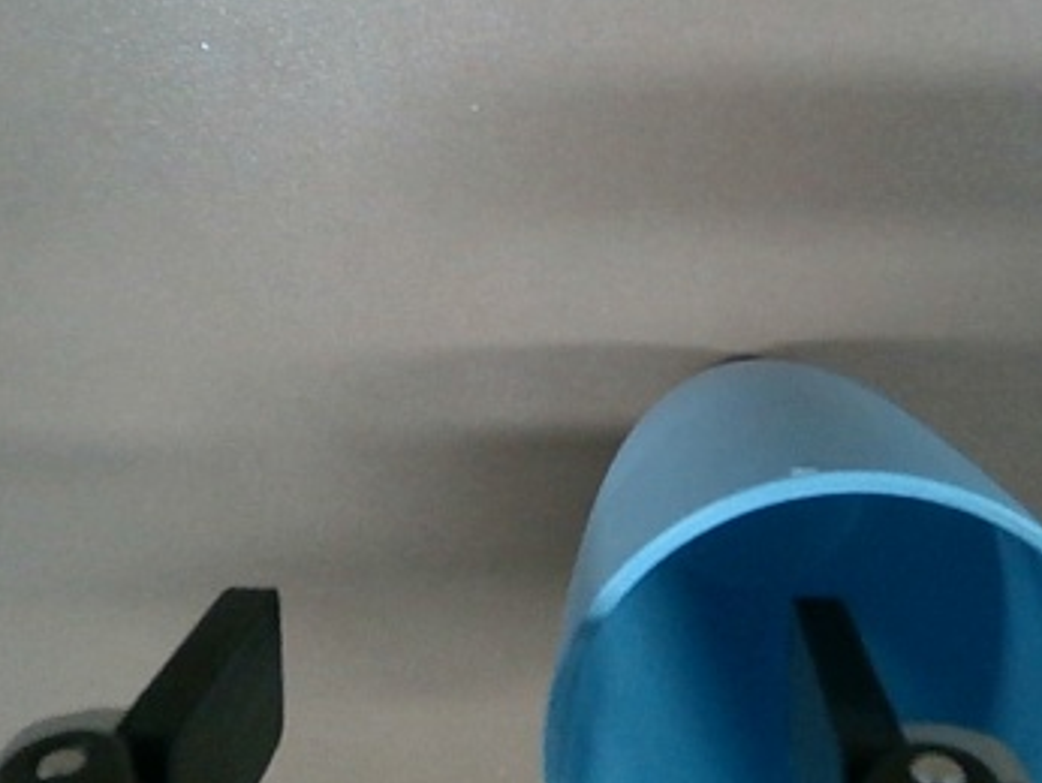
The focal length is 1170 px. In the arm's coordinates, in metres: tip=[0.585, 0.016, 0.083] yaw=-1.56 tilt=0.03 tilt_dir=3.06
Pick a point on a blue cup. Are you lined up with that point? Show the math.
Blue cup: pixel (959, 615)
Spot straight below the gripper: (532, 686)
Gap right in the picture: about 0.075 m
Gap up in the picture: about -0.012 m (as if seen from straight overhead; perspective puts the point's pixel above the landing spot)
Picture right, in the arm's axes = (cos(yaw), sin(yaw)) = (cos(-1.56), sin(-1.56)) = (0.011, -1.000)
Picture up, in the arm's axes = (-sin(yaw), cos(yaw)) = (1.000, 0.011)
Move = gap right * picture right + gap up * picture up = 0.075 * (0.011, -1.000) + (-0.012) * (1.000, 0.011) = (-0.011, -0.075) m
New position = tip + move = (0.585, 0.016) + (-0.011, -0.075) = (0.574, -0.059) m
Distance to move = sqrt((-0.011)^2 + (-0.075)^2) = 0.076 m
Lined up (within 0.02 m)? 0.076 >= 0.02, so no
